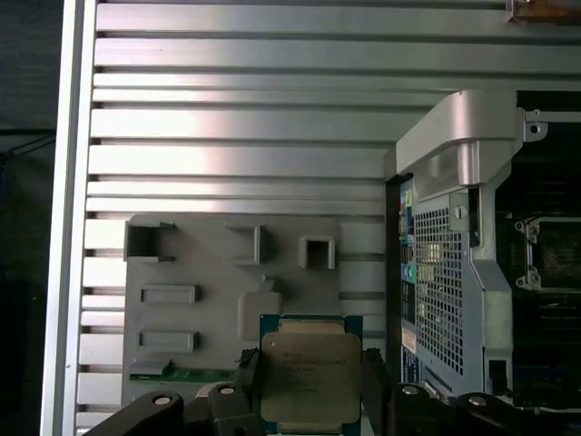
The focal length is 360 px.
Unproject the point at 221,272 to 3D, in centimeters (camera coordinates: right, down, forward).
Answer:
(-6.8, 5.1, 36.9)

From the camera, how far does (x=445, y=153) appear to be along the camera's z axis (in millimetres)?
240

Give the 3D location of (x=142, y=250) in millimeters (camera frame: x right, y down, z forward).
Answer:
(-144, 28, 356)

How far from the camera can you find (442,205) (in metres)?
0.26

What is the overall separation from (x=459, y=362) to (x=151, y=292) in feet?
0.91

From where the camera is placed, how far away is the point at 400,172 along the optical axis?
12.51 inches

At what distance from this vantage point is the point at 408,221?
0.34 m

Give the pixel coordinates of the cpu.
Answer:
[310,380]

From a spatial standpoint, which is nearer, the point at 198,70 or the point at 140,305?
the point at 140,305

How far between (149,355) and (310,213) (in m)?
0.22

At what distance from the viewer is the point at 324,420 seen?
15.1 cm

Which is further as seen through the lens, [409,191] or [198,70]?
[198,70]

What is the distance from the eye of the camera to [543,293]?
35.2 centimetres

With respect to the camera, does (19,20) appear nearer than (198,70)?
No

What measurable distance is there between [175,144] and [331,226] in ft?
0.61

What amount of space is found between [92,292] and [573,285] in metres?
0.49

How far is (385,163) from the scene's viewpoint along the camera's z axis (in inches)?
14.31

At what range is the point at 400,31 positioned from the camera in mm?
391
